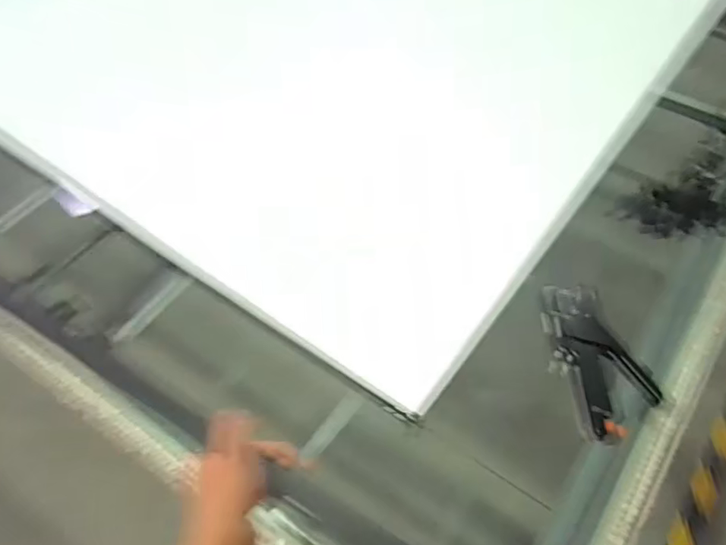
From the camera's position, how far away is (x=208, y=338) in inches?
63.56

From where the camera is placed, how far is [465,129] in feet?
5.129

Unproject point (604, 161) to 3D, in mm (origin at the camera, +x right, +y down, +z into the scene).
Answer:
(351, -160, 744)

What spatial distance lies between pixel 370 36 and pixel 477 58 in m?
0.348

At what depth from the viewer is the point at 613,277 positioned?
130.5 cm

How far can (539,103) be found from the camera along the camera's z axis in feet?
4.737

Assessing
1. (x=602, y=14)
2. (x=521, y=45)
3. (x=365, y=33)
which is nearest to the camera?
(x=602, y=14)

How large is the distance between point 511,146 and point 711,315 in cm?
98.5

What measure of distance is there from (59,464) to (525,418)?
4.112ft

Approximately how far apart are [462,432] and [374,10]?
1264 mm

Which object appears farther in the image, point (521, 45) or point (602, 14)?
point (521, 45)

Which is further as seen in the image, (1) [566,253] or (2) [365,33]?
(2) [365,33]

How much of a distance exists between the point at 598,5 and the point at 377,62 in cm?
64.7

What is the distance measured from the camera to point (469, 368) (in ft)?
4.303

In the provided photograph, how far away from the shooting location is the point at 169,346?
1.618 m

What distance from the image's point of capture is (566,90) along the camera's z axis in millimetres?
1390

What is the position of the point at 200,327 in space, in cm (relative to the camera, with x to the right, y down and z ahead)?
(-46.1, 16.4, 161.9)

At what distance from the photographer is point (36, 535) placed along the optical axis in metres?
1.496

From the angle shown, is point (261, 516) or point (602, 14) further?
point (602, 14)

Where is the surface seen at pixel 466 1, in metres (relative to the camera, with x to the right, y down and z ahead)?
(0.306, -0.779, 1.559)

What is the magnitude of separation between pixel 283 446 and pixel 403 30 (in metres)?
1.484

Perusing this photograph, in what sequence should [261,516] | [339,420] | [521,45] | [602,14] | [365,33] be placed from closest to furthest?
[261,516] → [339,420] → [602,14] → [521,45] → [365,33]

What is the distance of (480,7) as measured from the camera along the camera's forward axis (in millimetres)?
1537
